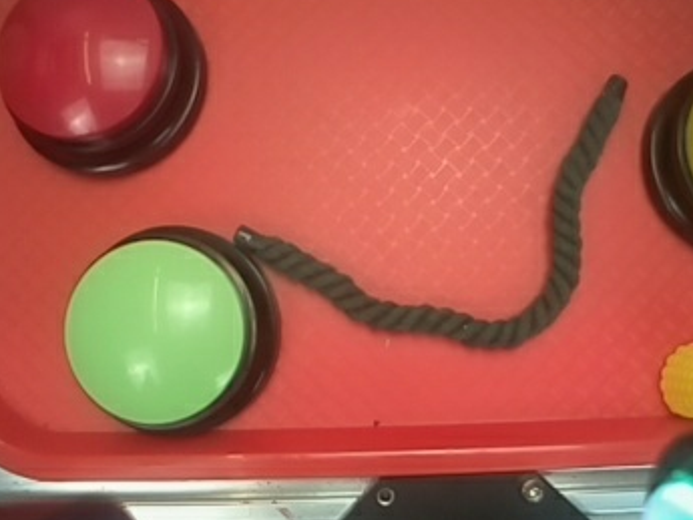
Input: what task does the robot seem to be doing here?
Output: It looks like some tabletop manipulation task on a tray, but the exact goal isn't clear from this one frame.
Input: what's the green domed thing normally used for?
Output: pressing to trigger something
Input: What depth would a depth sensor at the camera report for the spot at (85, 55) (cm)? Number only.
Output: 26.7
Input: Along the viewing direction, how far away is pixel (236, 518) (cm)? Number only.
Output: 28.6
Input: I'd like to know the distance between pixel (625, 272) and the spot at (85, 55). (Unit: cm) Number only.
Output: 23.6
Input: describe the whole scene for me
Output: A red tray with a textured surface holds a few big domed buttons on black bases and a dark twisted rope lying in a loose curve. One button is green, one is red, and another is cut off at the right edge with a bit of yellow showing. A yellow-orange object with a ridged edge is also partly in view on the right.
